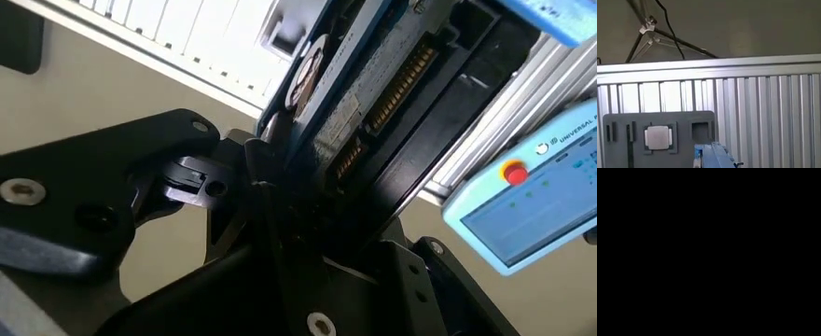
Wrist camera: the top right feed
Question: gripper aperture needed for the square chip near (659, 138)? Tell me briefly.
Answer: Best guess: 2.0 inches.

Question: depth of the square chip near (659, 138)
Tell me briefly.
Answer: Somewhere near 19.8 inches.

